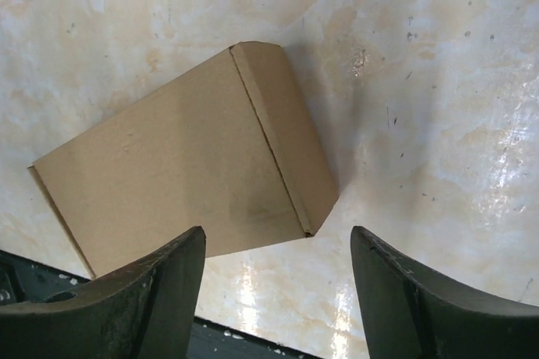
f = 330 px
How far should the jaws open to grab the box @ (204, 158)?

9.0 cm.

